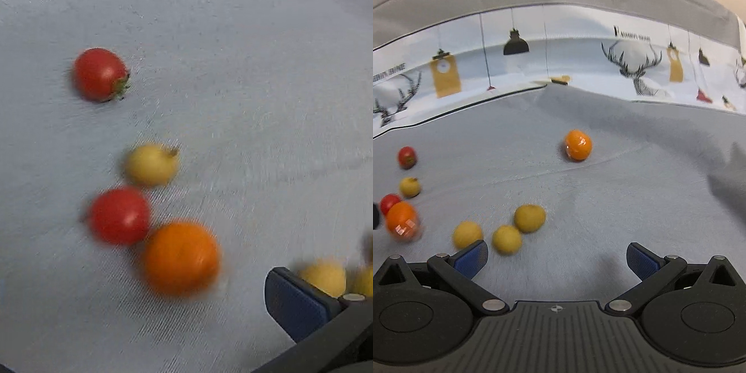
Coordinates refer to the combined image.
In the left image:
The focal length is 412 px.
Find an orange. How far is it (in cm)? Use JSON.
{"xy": [181, 257], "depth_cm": 18.3}
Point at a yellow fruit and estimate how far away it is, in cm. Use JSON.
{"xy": [150, 164], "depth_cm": 21.3}
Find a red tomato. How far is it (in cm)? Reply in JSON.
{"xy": [119, 216], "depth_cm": 19.9}
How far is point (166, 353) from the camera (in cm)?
18.5
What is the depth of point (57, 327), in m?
0.19
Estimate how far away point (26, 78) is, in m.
0.25
